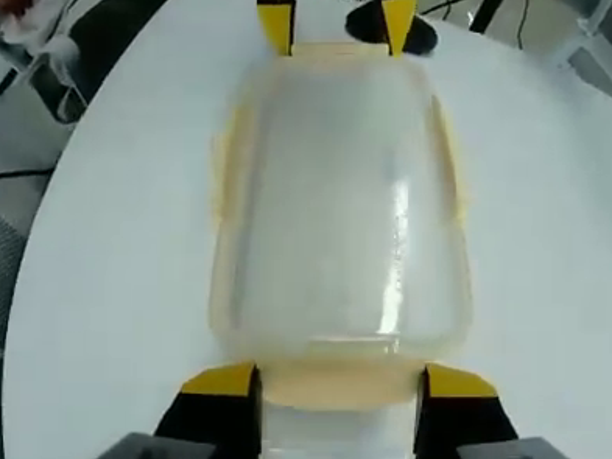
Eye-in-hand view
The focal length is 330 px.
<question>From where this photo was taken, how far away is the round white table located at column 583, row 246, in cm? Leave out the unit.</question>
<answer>23.1</answer>
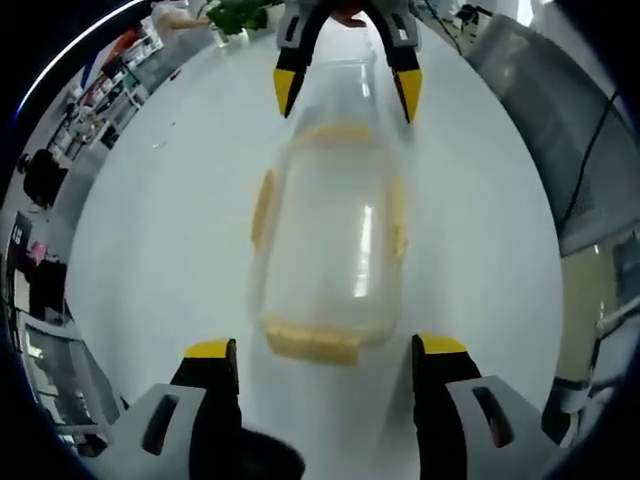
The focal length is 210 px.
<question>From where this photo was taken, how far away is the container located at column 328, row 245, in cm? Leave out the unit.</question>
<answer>16.1</answer>
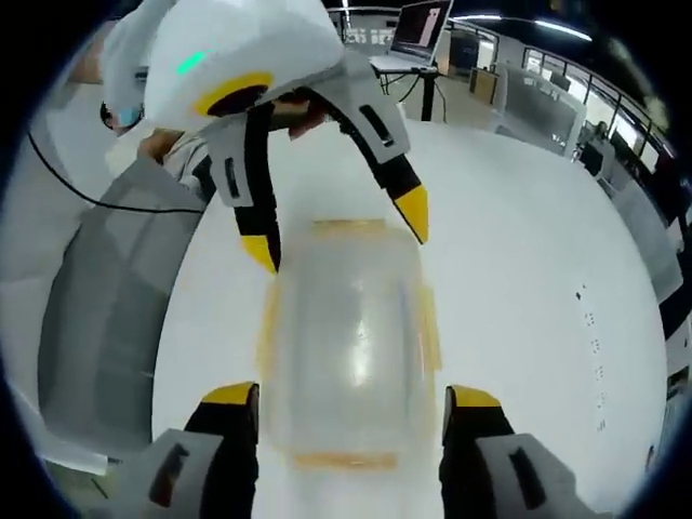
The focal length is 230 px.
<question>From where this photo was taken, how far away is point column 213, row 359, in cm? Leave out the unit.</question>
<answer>20.6</answer>
